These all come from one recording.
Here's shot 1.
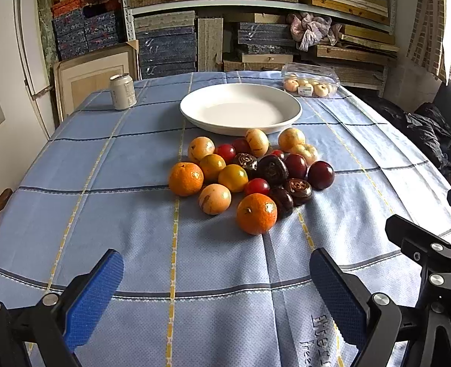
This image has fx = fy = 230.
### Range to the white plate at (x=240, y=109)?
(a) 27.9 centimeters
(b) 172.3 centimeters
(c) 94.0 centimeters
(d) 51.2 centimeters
d

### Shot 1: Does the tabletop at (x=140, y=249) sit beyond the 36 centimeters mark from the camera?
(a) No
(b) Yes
a

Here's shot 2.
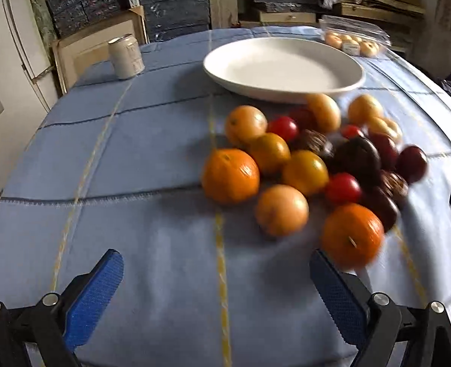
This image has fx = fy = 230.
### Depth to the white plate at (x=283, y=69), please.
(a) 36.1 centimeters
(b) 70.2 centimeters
a

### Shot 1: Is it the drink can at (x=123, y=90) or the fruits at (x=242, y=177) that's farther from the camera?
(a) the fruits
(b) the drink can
b

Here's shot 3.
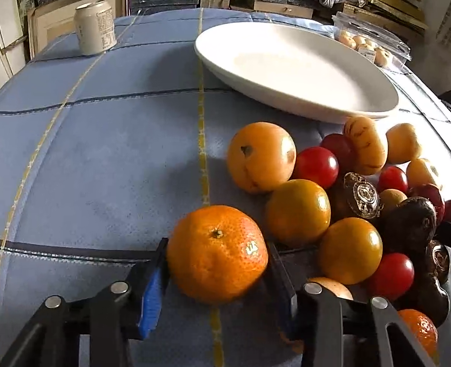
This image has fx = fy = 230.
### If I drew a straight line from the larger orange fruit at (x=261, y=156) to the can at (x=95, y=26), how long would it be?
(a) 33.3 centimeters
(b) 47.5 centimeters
a

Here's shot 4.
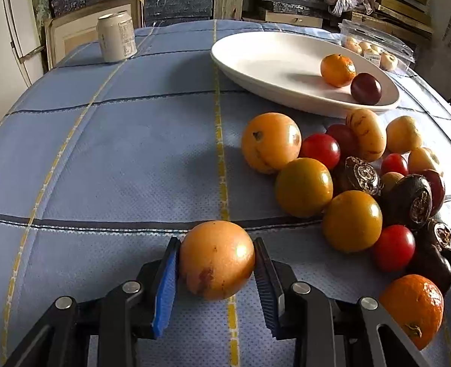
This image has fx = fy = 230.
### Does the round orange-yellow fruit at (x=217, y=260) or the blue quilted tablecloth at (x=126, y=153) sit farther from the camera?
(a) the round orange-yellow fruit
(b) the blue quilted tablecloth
b

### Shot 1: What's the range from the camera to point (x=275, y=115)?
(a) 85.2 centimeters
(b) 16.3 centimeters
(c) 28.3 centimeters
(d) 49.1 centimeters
d

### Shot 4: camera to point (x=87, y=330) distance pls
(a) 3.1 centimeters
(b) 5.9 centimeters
b

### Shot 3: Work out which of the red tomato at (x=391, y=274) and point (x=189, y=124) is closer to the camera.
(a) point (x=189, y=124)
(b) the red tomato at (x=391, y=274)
b

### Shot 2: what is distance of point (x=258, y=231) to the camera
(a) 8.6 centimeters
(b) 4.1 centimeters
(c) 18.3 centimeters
c

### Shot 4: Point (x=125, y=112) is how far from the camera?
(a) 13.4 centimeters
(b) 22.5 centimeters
b

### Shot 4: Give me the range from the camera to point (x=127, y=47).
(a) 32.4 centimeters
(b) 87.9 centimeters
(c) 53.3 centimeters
a

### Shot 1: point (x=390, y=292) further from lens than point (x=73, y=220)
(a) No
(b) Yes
a

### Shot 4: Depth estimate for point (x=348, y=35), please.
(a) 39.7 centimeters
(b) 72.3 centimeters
a

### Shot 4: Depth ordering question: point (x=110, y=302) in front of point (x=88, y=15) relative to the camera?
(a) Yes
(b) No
a

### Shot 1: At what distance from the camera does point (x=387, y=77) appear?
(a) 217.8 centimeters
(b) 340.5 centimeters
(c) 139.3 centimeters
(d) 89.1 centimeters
c

